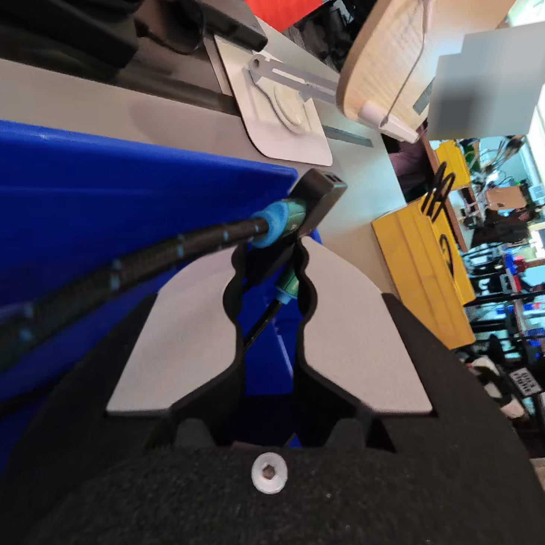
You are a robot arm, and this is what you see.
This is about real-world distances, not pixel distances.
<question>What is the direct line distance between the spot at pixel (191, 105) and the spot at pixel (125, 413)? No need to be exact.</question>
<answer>29 centimeters</answer>
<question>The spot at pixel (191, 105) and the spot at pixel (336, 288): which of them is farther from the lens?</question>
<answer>The spot at pixel (191, 105)</answer>
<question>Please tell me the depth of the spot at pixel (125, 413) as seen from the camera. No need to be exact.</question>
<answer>6 centimeters</answer>
